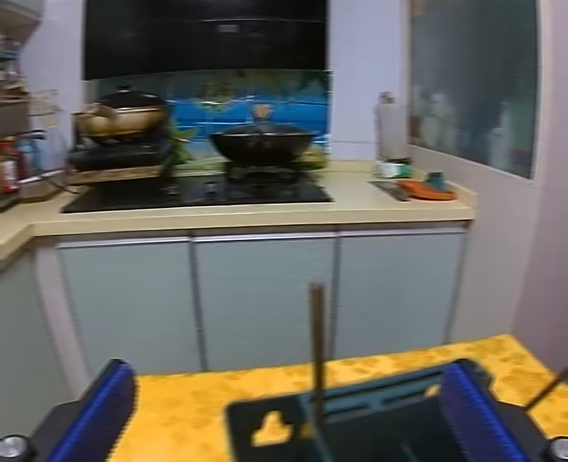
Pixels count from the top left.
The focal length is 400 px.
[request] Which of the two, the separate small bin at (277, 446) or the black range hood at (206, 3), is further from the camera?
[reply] black range hood
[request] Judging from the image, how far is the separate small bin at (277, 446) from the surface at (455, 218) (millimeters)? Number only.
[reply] 920
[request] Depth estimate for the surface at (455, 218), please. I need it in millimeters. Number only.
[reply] 1032
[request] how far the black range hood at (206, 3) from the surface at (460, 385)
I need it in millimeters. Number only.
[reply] 1374
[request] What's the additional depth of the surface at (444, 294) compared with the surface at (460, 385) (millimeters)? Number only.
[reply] 1014
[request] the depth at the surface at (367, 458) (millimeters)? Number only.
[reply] 267
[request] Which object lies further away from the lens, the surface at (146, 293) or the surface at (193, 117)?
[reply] surface at (193, 117)
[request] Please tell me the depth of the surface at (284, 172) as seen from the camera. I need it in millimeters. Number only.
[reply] 1268
